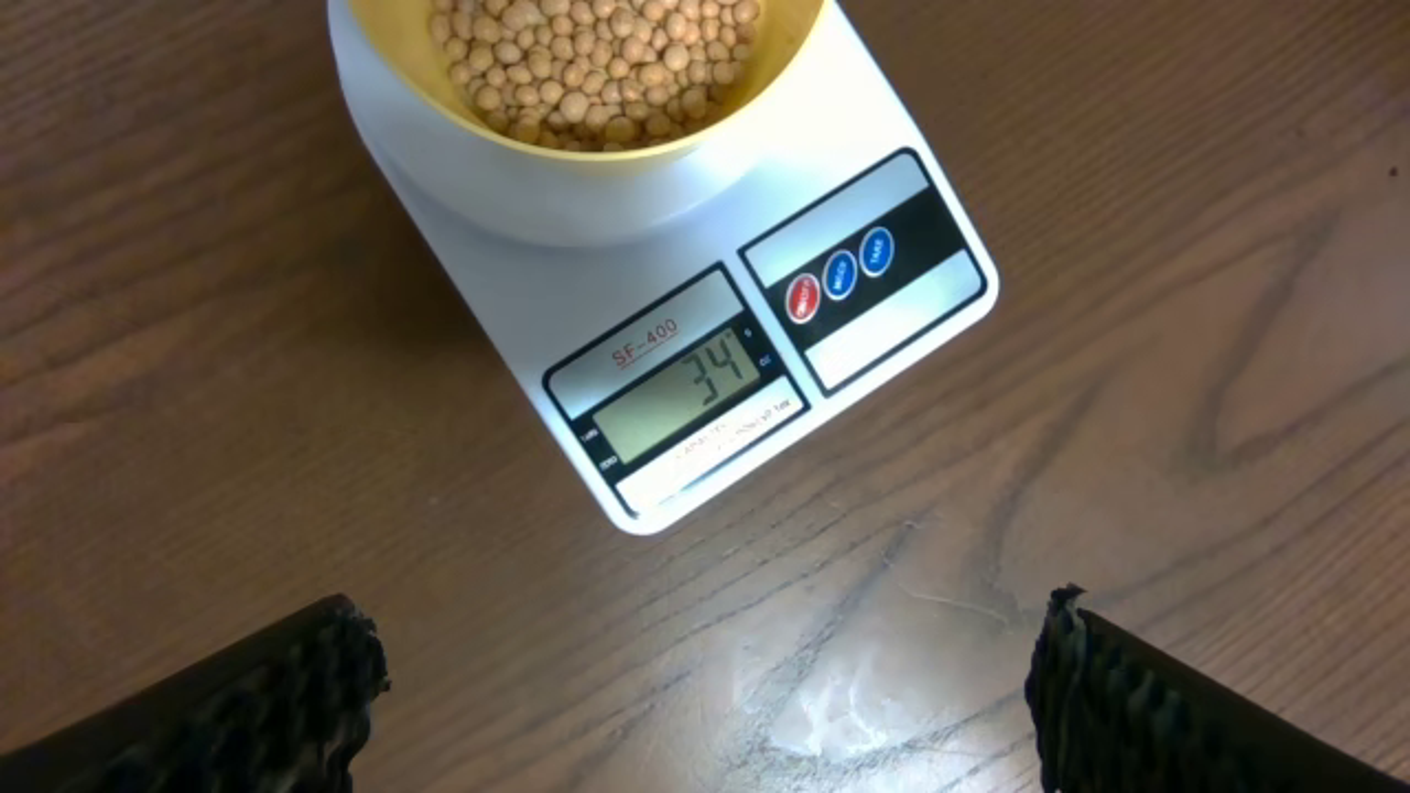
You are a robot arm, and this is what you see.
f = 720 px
Q: To get to the pale yellow bowl @ (x=408, y=47), does the display need to travel up or down in the frame?
[a] down
[b] up
A: b
Q: quick one: does the display move right or left to get to the pale yellow bowl @ (x=408, y=47)?
[a] right
[b] left
A: b
Q: In the camera's frame, what displacement brings the scale @ (x=697, y=327) to where the pale yellow bowl @ (x=408, y=47) is? Give left/right, up/down and forward/back.
[a] right by 0.070 meters, then down by 0.065 meters, then back by 0.050 meters
[b] left by 0.070 meters, then up by 0.065 meters, then back by 0.050 meters
[c] left by 0.070 meters, then down by 0.065 meters, then back by 0.050 meters
[d] right by 0.070 meters, then up by 0.065 meters, then back by 0.050 meters
A: b
Q: Is the display wider than a width of 0.03 meters?
[a] No
[b] Yes
A: a
